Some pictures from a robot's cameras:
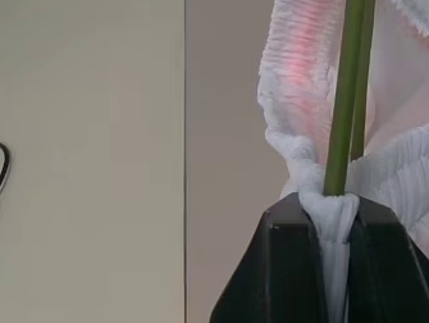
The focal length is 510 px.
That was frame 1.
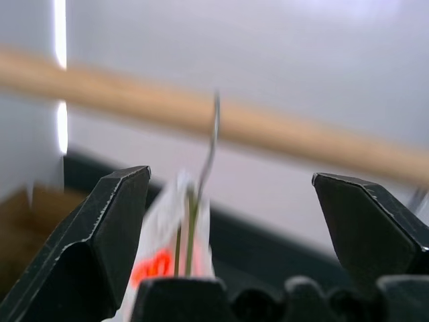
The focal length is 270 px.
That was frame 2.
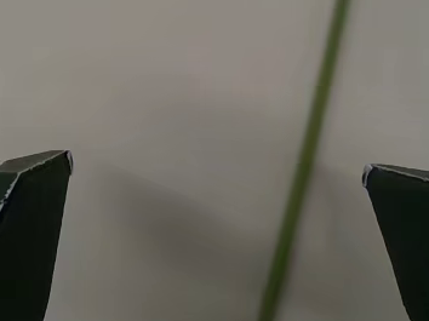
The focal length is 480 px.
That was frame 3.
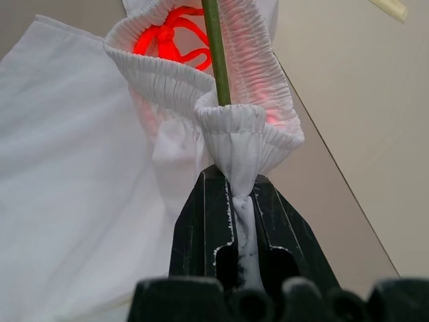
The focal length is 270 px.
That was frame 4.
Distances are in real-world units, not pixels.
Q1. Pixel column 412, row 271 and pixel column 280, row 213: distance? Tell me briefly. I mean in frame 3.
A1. Just about 6 cm.

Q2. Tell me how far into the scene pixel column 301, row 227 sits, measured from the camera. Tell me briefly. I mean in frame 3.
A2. Estimated at 14 cm.

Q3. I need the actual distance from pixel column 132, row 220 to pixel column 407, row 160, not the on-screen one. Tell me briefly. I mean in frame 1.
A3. It comes to 29 cm.

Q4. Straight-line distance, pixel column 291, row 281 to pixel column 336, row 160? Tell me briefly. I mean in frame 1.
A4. About 3 cm, straight-line.

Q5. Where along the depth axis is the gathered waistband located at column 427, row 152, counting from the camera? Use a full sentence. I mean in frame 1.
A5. The camera is 10 cm from the gathered waistband located at column 427, row 152.

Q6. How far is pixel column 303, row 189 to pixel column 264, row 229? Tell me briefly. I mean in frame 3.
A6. Around 2 cm.

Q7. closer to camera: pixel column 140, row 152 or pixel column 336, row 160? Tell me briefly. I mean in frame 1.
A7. Closer: pixel column 336, row 160

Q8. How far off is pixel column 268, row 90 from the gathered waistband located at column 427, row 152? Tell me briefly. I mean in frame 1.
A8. 4 cm or so.

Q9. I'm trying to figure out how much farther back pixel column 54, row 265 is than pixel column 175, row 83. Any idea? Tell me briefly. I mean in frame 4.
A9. 8 cm.

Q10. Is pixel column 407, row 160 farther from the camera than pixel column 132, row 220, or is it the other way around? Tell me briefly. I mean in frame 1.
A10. Pixel column 132, row 220 is further away.

